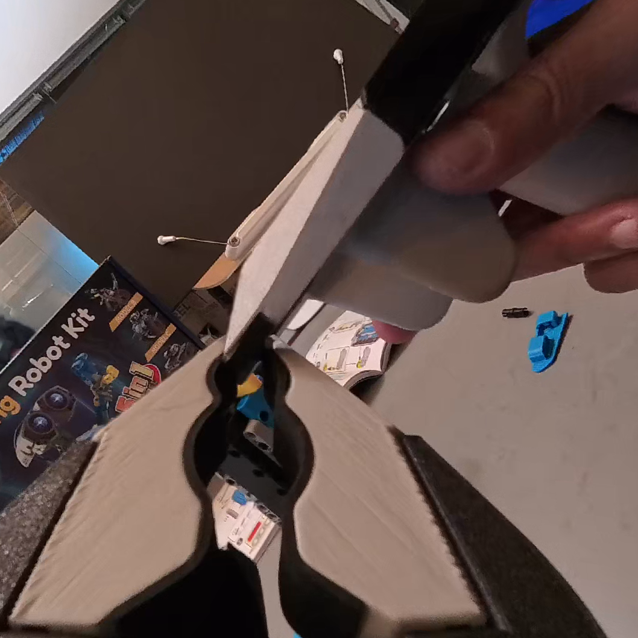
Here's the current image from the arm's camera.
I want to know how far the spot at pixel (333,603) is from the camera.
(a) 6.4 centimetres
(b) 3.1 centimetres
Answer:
a
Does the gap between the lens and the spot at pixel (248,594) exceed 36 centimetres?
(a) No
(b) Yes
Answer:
a
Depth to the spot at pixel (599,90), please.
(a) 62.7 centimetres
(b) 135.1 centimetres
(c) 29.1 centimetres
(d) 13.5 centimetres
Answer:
d
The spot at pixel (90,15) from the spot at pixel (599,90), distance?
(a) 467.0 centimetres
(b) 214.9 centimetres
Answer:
a
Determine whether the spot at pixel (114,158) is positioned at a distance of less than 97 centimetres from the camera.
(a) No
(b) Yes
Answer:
b
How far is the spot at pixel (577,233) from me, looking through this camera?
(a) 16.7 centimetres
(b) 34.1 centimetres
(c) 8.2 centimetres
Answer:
a
